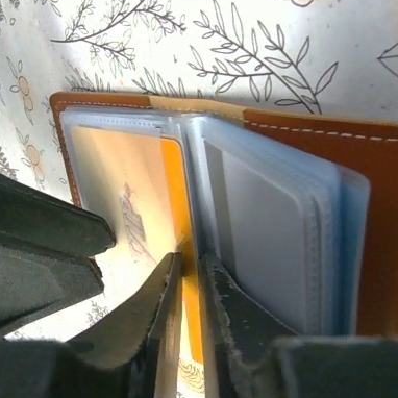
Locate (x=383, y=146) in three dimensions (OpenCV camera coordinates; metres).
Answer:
(0.037, -0.011, 0.091)

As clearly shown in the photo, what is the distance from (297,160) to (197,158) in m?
0.036

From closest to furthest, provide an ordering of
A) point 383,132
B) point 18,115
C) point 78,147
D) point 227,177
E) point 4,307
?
point 383,132
point 227,177
point 4,307
point 78,147
point 18,115

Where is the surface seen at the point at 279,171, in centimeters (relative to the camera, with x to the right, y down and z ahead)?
(1.8, -0.6, 10.1)

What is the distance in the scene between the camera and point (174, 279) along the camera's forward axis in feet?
0.385

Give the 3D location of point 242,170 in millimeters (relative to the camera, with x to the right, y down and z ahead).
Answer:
(11, -7, 112)

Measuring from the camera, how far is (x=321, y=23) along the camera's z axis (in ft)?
0.321

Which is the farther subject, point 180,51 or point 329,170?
point 180,51

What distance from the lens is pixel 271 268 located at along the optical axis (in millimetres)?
110

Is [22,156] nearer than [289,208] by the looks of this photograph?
No

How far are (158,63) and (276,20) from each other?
0.046m

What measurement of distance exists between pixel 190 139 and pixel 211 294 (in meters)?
0.046

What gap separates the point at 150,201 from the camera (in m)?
0.148

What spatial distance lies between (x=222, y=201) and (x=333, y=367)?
3.72 inches

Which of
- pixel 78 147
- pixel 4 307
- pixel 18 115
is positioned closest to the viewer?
pixel 4 307

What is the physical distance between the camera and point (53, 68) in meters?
0.185

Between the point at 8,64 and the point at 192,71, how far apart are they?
0.412 feet

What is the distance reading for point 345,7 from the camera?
0.093 meters

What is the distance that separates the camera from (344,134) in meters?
0.097

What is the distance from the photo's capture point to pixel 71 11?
6.39 inches

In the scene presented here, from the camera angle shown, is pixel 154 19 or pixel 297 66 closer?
pixel 297 66

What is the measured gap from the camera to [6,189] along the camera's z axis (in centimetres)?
15.7
